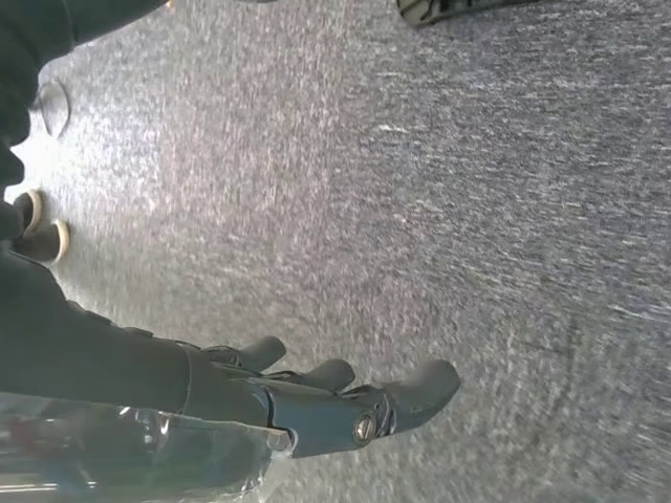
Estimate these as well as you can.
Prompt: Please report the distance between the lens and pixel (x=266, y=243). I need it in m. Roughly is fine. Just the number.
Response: 0.60

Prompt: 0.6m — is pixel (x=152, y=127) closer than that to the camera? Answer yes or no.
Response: No.

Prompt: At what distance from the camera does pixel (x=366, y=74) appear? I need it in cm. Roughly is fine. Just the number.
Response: 52

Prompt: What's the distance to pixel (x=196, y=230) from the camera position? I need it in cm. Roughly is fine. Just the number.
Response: 69

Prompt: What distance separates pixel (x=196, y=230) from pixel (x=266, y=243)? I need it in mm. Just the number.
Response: 150

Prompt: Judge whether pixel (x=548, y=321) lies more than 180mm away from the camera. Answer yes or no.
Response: Yes.

